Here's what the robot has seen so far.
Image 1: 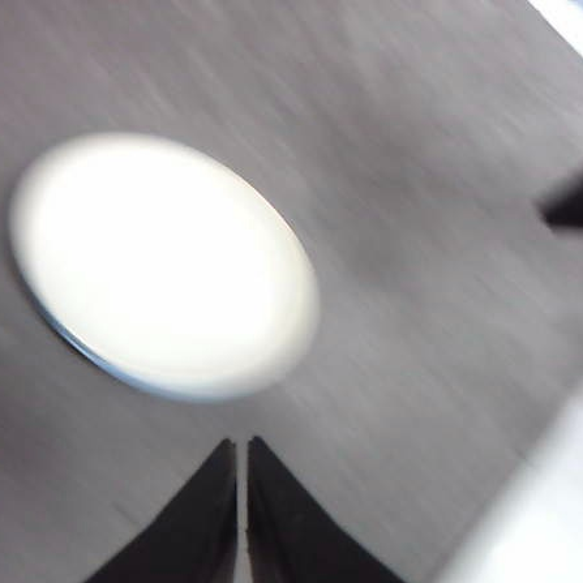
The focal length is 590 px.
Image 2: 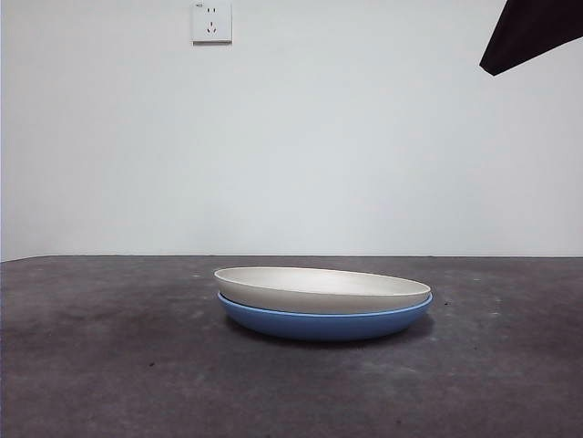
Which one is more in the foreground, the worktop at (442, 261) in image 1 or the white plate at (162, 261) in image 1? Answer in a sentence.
In the depth comparison of the worktop at (442, 261) in image 1 and the white plate at (162, 261) in image 1, the closer one is the white plate.
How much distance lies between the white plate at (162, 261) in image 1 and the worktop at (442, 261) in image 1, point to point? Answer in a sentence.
A straight line from the white plate at (162, 261) in image 1 to the worktop at (442, 261) in image 1 would be 277 mm long.
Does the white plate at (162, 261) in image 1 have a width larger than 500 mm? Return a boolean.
false
